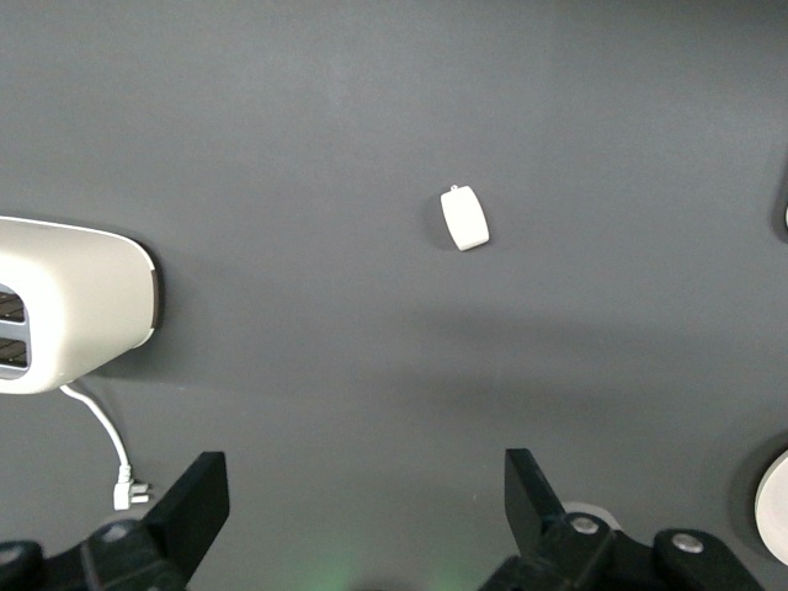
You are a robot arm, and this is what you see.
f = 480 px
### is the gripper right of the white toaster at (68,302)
Yes

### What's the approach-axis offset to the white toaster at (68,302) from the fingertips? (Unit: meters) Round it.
0.25 meters

